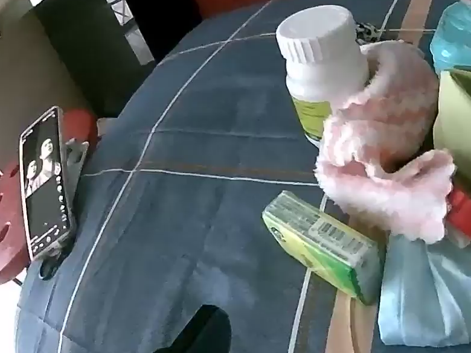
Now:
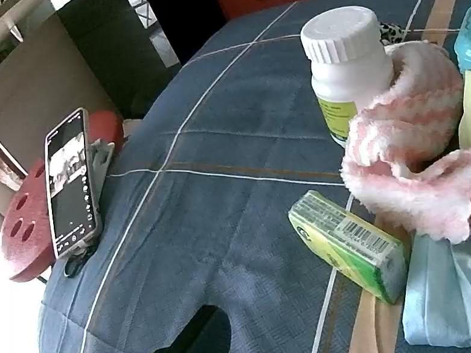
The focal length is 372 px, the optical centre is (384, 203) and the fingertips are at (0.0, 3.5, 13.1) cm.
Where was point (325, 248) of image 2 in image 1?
[300, 249]
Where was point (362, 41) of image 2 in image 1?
[337, 40]
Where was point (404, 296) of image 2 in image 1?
[379, 297]
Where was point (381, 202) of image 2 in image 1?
[356, 202]
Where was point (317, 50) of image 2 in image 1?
[293, 50]
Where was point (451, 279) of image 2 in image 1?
[426, 279]
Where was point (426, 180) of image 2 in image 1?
[400, 180]
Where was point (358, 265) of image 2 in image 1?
[333, 266]
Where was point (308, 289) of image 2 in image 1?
[283, 291]
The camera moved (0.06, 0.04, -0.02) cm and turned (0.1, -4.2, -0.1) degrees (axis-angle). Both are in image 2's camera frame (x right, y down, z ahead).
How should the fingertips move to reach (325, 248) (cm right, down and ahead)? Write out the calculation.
In image 1: (300, 249)
Lens distortion: small
Corrected for the turn = (300, 249) rotated by (-0.1, 4.2, 0.1) degrees = (328, 249)
Disparity in x = 328 - 325 = 3 px, too small to triangulate
Depth by eye: about 19.8 cm
Right of the camera = (x - centre x) * depth / focal length = (325 - 384) * 19.8 / 372 = -3.1 cm
Down from the camera = (y - centre y) * depth / focal length = (248 - 203) * 19.8 / 372 = 2.4 cm
Offset = (right, down, depth) - fingertips = (-3.1, 2.4, 19.8) - (0.0, 3.5, 13.1) = (-3.1, -1.1, 6.7) cm
Would the fingertips close on that exact spot? no
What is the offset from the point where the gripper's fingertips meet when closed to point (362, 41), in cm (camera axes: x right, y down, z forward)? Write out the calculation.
In image 1: (337, 40)
Lens distortion: too large to triangulate
Depth by eye: about 21.5 cm
Right of the camera: about -1.4 cm
Down from the camera: about -10.1 cm
Offset = (right, down, depth) - fingertips = (-1.4, -10.1, 21.5) - (0.0, 3.5, 13.1) = (-1.4, -13.6, 8.4) cm
Would the fingertips close on that exact spot? no
